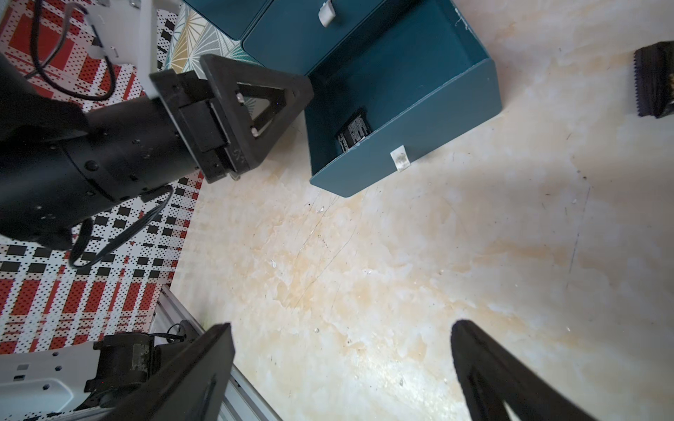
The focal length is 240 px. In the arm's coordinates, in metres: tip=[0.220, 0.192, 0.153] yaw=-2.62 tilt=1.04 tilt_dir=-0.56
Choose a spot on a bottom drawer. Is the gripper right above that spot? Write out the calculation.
Bottom drawer: pixel (413, 67)
Where the gripper would land: (447, 328)
Error right in the picture ≈ 0.010 m, ignoring height (the point only appears left of the landing spot because of the viewpoint)
Error up in the picture ≈ 0.266 m
Picture right, in the arm's axes = (cos(yaw), sin(yaw)) = (cos(-2.62), sin(-2.62)) = (-0.867, -0.498)
Picture up, in the arm's axes = (-sin(yaw), cos(yaw)) = (0.498, -0.867)
Move = error right × picture right + error up × picture up = 0.010 × (-0.867, -0.498) + 0.266 × (0.498, -0.867) = (0.124, -0.236) m
Goal = tip + move = (0.220, 0.192) + (0.124, -0.236) = (0.344, -0.044) m
Length of the move = √(0.124² + (-0.236)²) = 0.267 m
Lined up (within 0.02 m)? 0.267 ≥ 0.02, so no
